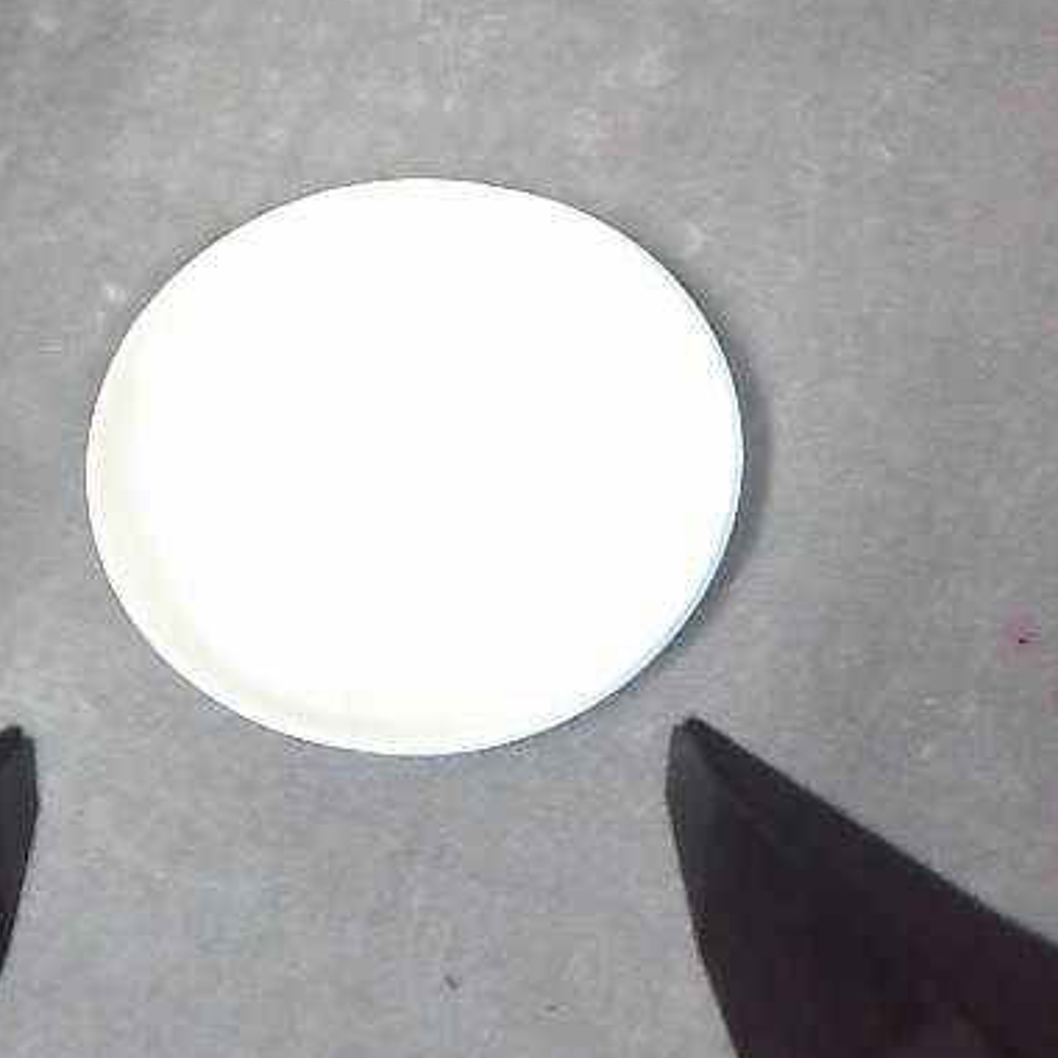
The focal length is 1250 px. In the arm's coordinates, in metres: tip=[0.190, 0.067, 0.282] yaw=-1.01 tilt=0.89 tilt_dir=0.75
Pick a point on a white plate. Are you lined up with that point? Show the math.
White plate: pixel (413, 466)
Going straight down, the gripper lands at: (560, 1018)
Offset right in the image ~ -0.035 m
Offset up in the image ~ 0.170 m
Image right, in the arm's axes = (cos(yaw), sin(yaw)) = (cos(-1.01), sin(-1.01)) = (0.532, -0.847)
Image up, in the arm's axes = (-sin(yaw), cos(yaw)) = (0.847, 0.532)
Move = offset right * image right + offset up * image up = -0.035 * (0.532, -0.847) + 0.170 * (0.847, 0.532) = (0.125, 0.120) m
New position = tip + move = (0.190, 0.067) + (0.125, 0.120) = (0.315, 0.187) m
Distance to move = sqrt(0.125**2 + 0.120**2) = 0.173 m
Lined up (within 0.02 m)? 0.173 >= 0.02, so no
